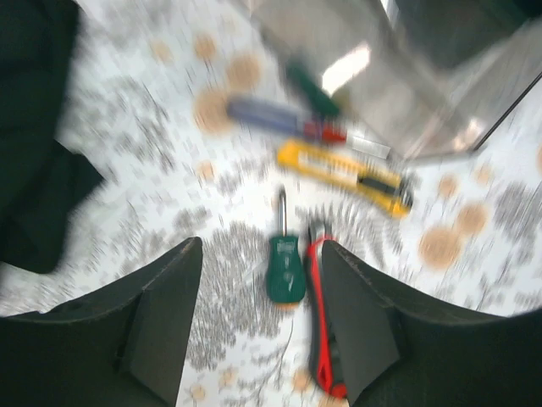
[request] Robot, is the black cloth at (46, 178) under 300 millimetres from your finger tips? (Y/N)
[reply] Y
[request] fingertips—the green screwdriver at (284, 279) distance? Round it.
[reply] 0.12 metres
